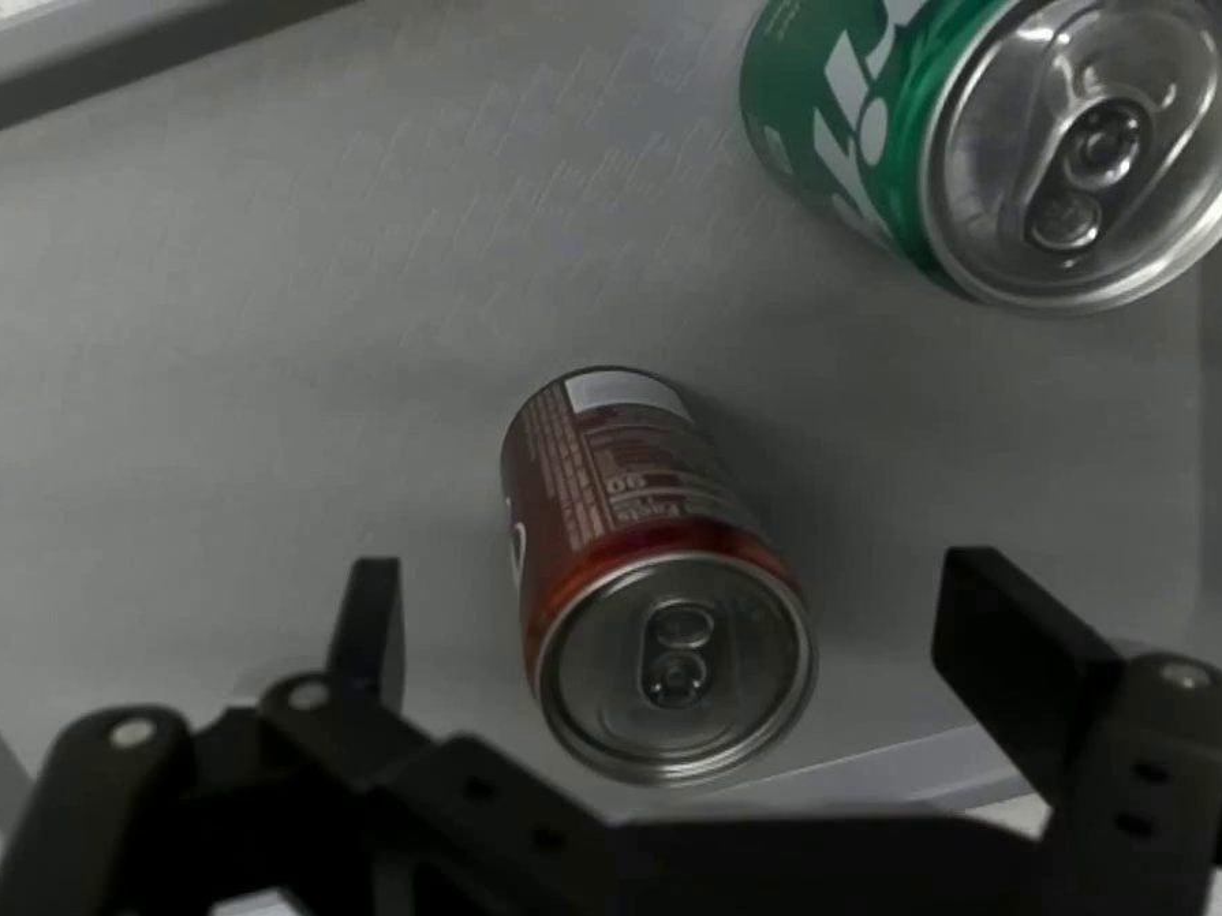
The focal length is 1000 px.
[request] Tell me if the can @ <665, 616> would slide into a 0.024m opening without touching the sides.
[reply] no
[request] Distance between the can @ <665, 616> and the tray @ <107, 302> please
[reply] ~0.169m
